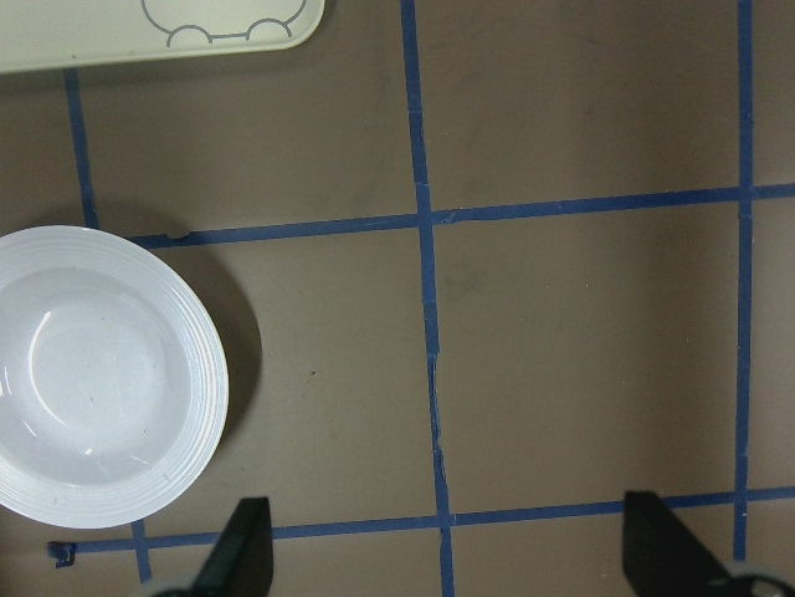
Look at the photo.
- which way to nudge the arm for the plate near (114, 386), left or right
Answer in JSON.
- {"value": "left"}
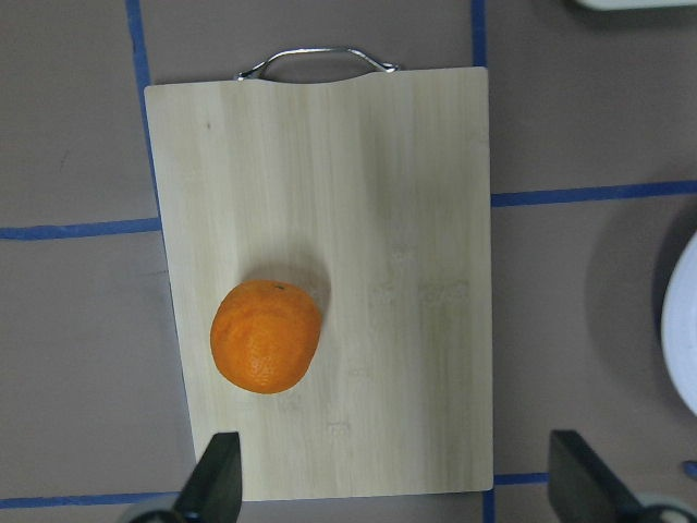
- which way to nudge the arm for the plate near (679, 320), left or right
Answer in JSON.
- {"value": "right"}
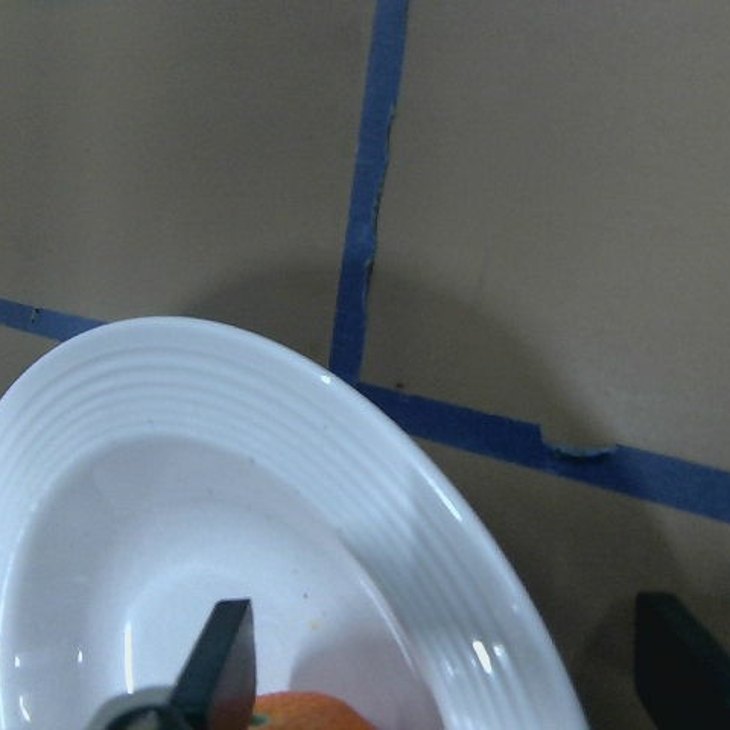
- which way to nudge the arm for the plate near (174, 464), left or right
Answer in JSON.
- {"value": "left"}
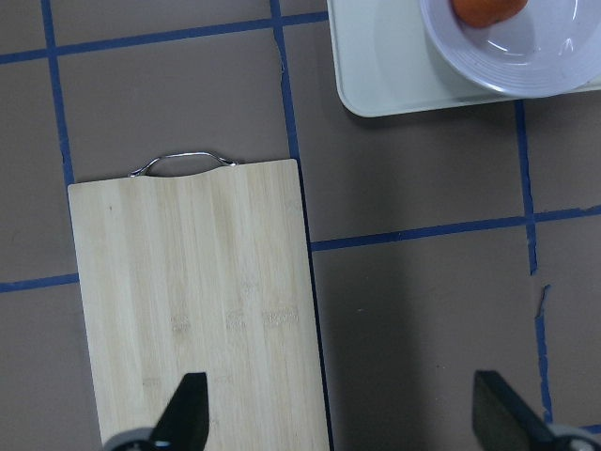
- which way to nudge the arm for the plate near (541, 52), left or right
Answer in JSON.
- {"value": "right"}
